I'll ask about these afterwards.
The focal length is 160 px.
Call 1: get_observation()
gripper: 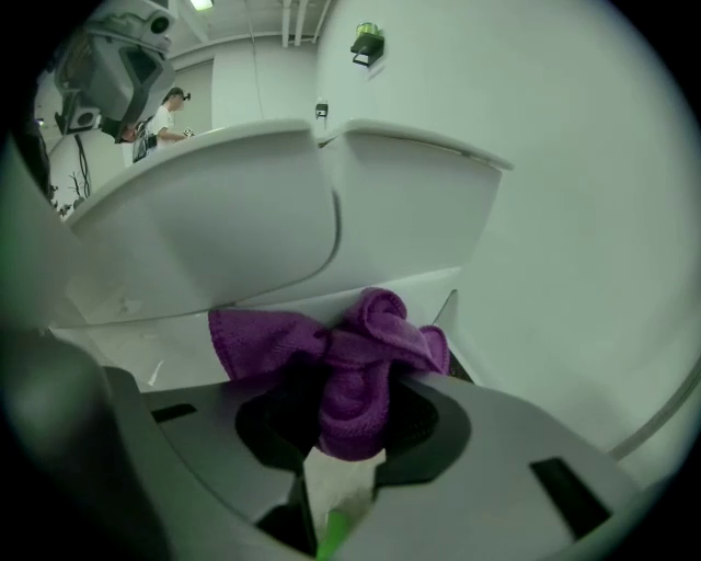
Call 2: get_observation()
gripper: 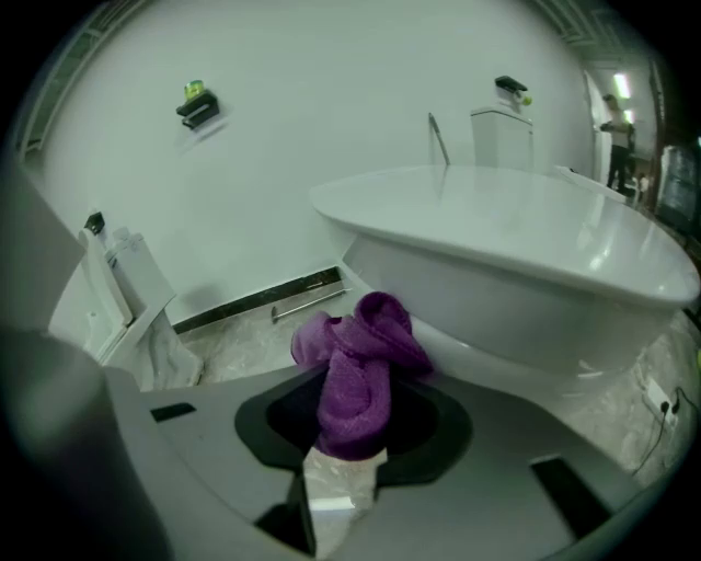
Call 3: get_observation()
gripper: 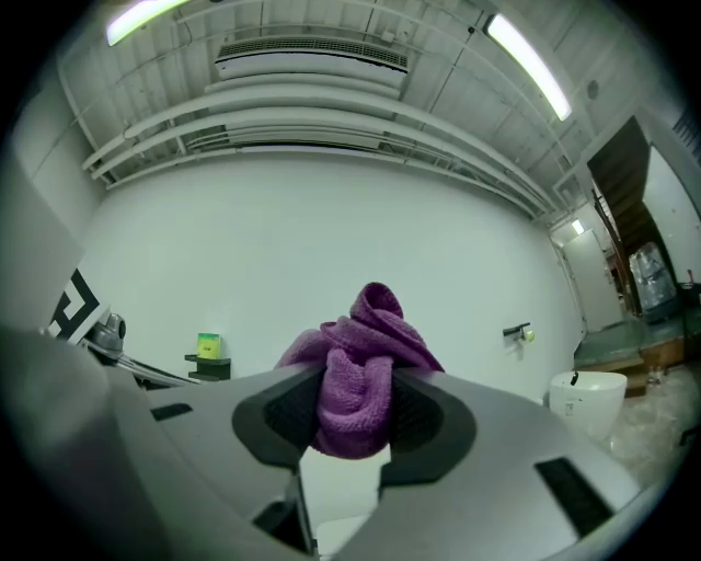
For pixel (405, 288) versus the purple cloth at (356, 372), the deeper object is pixel (405, 288).
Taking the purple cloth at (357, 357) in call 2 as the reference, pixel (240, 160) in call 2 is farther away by 466 millimetres.
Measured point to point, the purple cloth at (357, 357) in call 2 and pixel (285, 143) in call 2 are 855 millimetres apart.
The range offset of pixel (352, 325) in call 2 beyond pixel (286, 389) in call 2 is 33 millimetres.
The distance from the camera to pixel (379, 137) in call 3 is 1045 millimetres.
